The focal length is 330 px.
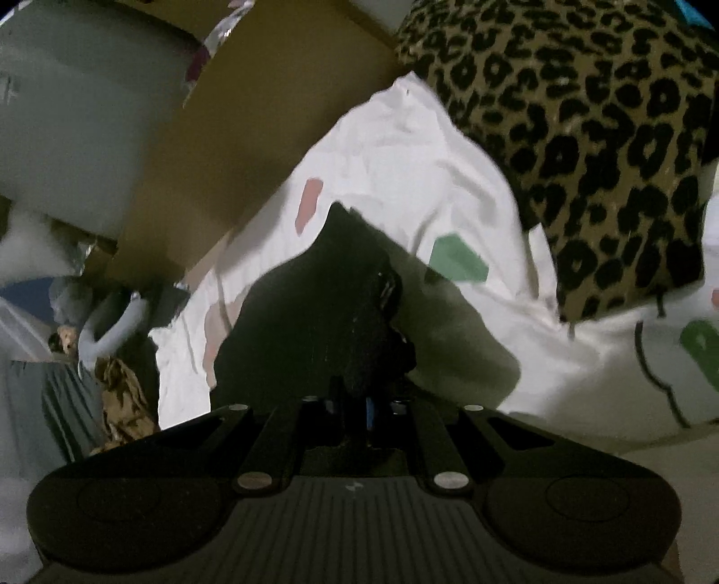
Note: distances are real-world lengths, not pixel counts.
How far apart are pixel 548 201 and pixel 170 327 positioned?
779 mm

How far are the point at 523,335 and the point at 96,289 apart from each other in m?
1.05

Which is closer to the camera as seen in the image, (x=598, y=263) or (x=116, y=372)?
(x=598, y=263)

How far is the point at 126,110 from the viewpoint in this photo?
0.42 m

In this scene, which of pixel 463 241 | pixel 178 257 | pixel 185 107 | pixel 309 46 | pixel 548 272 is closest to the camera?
pixel 548 272

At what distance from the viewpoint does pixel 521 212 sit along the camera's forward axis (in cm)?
20.0

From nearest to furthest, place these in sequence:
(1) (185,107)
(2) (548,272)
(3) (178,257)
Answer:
(2) (548,272) < (1) (185,107) < (3) (178,257)

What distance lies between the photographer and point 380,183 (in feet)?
1.04

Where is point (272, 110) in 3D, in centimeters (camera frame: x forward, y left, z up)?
(39.3, 11.2, 26.3)

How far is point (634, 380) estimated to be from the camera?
12.3 cm

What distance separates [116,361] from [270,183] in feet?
1.83

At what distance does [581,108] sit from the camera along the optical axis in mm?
125

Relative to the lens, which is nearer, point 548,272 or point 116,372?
point 548,272

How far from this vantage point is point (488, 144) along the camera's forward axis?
0.17 metres

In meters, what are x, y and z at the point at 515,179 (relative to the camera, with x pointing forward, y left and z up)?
(0.199, -0.108, 0.085)

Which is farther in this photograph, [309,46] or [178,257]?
[178,257]

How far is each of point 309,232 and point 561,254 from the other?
285mm

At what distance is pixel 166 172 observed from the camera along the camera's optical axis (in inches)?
19.26

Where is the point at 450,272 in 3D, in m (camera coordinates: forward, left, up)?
(0.234, -0.068, 0.022)

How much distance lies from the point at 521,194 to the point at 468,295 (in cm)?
7.9

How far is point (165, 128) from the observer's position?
0.48 meters

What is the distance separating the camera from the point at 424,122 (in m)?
0.29

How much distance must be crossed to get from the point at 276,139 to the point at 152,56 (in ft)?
1.25
